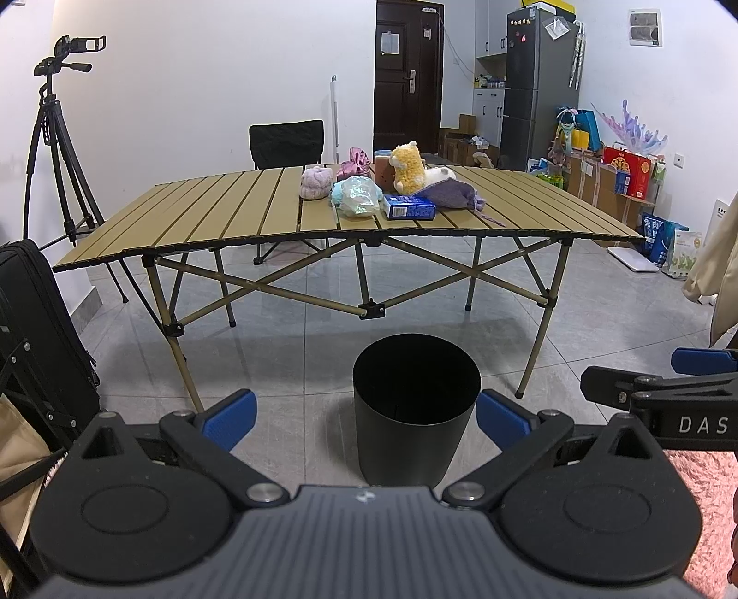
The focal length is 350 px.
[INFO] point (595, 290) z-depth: 1.34m.
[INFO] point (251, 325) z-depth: 1.11m.
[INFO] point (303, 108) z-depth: 1.78m.
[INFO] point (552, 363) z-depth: 0.96m.
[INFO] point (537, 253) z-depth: 1.64m.
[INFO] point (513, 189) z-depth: 0.76m.
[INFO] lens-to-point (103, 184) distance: 1.75m.
